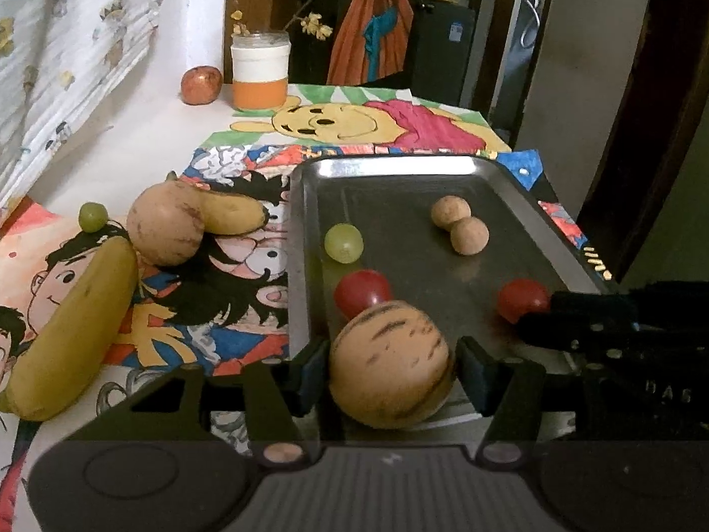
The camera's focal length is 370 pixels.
**Can I get the width of the green grape @ (x=342, y=239)? Report lengths in inches.**
1.0 inches

**What's the camera's distance to the metal tray? Report lengths in inches.**
12.6 inches

**How wide does the striped melon measure? Report lengths in inches.**
1.8 inches

**Is the green grape @ (x=342, y=239) or the striped melon the nearer one?**
the striped melon

